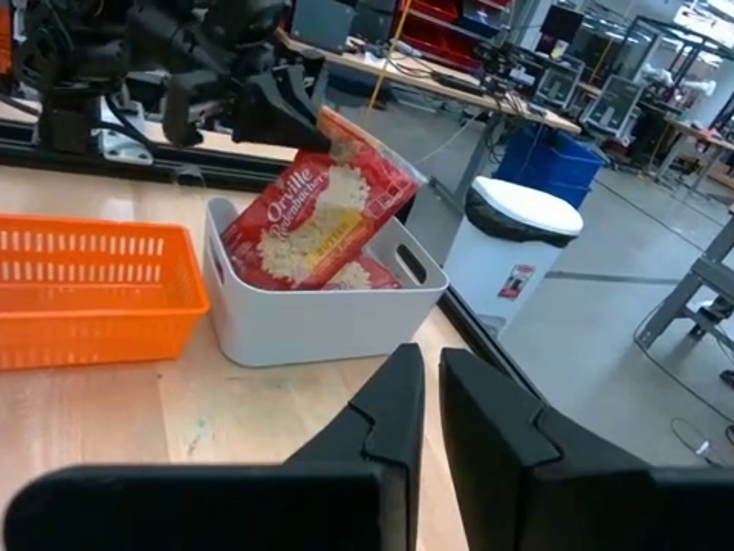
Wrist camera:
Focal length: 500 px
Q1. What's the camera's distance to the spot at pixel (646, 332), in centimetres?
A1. around 247.8 cm

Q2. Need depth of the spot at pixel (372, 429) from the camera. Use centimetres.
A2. around 6.6 cm

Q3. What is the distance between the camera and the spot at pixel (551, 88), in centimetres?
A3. around 484.3 cm

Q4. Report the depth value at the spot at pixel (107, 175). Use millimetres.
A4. around 543 mm

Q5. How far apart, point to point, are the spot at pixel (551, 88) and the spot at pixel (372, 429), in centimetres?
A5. around 545.3 cm

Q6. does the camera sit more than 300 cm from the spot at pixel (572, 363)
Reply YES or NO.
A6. NO

